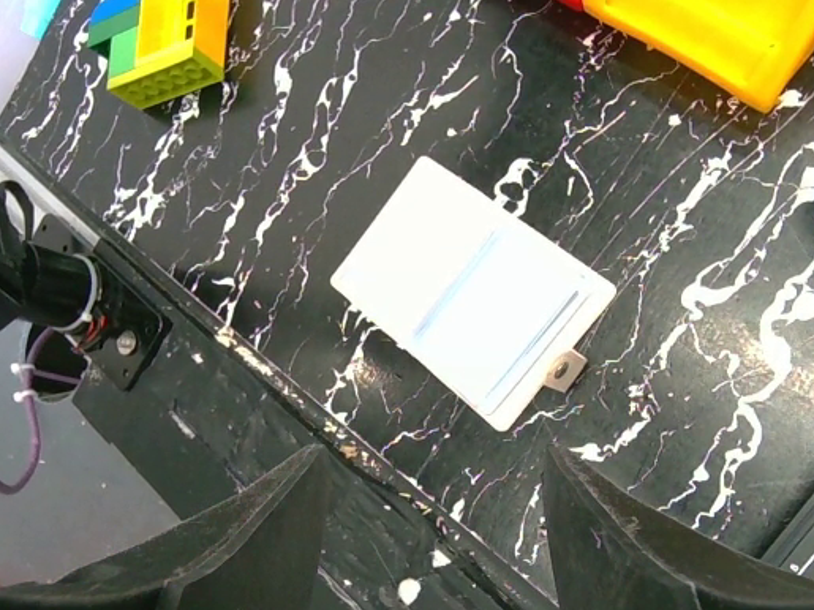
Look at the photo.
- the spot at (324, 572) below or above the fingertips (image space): Below.
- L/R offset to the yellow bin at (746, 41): Right by 15 centimeters.
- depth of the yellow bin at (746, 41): 29 centimeters.
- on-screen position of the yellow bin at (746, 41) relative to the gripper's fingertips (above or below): Above.
